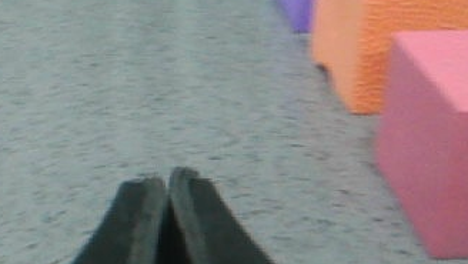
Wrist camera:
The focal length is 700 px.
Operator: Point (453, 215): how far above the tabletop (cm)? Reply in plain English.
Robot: It's 1.9 cm up.
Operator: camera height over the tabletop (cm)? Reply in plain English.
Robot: It's 16.8 cm up.
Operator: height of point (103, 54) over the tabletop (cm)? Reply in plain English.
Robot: Its height is 0.0 cm.
